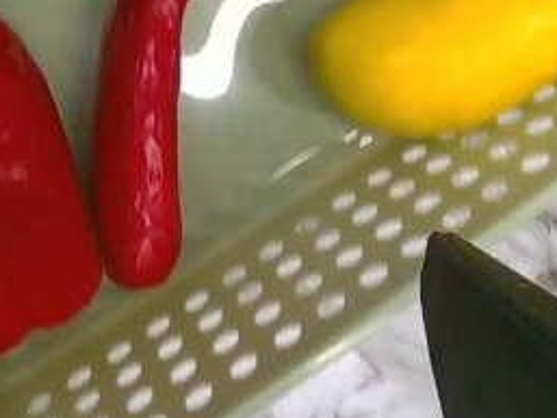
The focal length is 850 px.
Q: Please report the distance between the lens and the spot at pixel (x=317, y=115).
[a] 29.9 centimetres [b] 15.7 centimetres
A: [a]
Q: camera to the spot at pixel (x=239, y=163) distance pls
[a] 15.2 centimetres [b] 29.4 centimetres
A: [b]
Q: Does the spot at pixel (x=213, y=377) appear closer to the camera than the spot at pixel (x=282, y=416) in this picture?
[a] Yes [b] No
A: [a]
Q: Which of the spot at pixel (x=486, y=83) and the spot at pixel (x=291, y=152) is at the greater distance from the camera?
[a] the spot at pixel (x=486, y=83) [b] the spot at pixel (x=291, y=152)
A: [b]
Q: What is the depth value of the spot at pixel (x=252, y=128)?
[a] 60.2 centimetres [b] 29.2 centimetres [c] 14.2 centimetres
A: [b]
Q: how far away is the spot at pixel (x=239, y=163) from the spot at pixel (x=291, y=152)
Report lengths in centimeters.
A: 1.9 centimetres
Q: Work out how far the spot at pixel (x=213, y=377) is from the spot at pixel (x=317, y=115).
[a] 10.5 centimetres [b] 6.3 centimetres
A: [a]
